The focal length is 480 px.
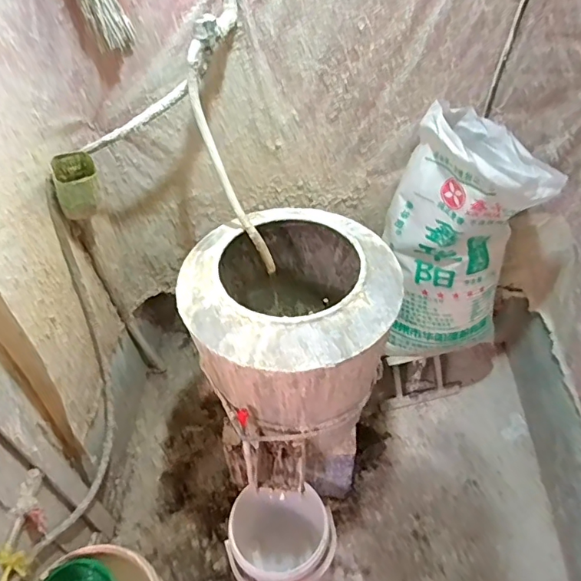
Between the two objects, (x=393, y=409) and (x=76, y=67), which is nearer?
(x=76, y=67)

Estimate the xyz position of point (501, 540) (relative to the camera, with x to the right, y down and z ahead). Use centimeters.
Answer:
(65.7, 78.0, 149.8)

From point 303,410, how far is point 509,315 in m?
1.050

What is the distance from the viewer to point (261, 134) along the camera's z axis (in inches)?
53.45

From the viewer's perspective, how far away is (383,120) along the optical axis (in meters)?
1.311

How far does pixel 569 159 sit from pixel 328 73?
0.739 meters

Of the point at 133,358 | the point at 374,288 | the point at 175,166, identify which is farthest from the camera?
the point at 133,358

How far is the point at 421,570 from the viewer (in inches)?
56.65

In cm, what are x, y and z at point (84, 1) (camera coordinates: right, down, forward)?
(-45.7, -64.1, 107.3)

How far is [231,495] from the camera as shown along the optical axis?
1.599 metres

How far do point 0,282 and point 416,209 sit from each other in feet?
3.293

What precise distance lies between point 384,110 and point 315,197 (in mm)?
334

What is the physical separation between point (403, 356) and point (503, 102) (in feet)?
2.608

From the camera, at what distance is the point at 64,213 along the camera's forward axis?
117.2cm

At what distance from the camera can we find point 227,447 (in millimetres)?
1320

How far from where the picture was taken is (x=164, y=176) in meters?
1.450

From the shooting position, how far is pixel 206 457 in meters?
1.675

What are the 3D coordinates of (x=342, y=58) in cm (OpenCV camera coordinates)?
(12.8, -57.0, 119.4)

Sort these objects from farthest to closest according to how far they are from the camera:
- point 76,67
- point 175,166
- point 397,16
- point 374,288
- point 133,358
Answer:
point 133,358 > point 175,166 > point 76,67 > point 397,16 > point 374,288

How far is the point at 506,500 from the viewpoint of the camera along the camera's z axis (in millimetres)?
1588

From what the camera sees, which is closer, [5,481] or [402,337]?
[5,481]

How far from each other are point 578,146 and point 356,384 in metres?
0.940
